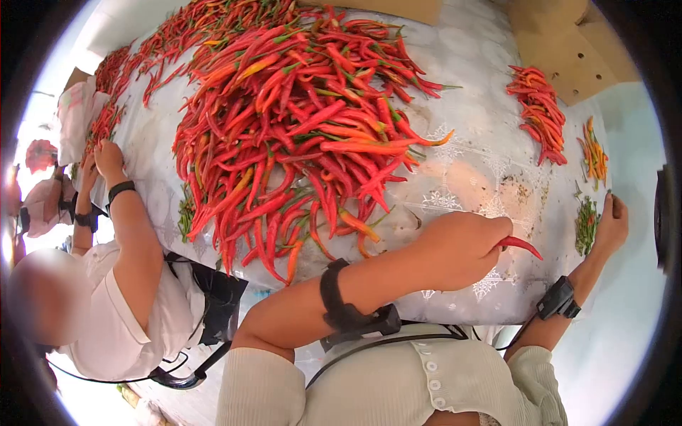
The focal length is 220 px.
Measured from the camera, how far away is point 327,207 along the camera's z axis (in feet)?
0.816

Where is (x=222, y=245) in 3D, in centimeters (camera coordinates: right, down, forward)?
(-16.4, 3.5, 27.0)

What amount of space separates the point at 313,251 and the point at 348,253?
4.3 centimetres

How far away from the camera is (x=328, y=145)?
210 millimetres

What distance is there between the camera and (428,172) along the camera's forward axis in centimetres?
25.2

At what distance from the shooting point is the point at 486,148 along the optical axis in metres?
0.242

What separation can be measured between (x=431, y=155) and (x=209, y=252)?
0.338m

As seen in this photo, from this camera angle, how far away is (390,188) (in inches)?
10.02

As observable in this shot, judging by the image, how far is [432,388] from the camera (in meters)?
0.146

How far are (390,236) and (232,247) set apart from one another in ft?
0.678

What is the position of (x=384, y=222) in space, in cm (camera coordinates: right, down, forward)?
(5.2, 0.4, 25.5)

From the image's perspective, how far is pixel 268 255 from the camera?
255 mm

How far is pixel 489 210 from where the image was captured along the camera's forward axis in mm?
245

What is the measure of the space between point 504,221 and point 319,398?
0.879ft

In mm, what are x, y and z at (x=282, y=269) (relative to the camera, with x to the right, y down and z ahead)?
(-76, 65, 272)

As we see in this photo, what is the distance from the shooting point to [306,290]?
0.711ft

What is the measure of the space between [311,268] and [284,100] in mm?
201
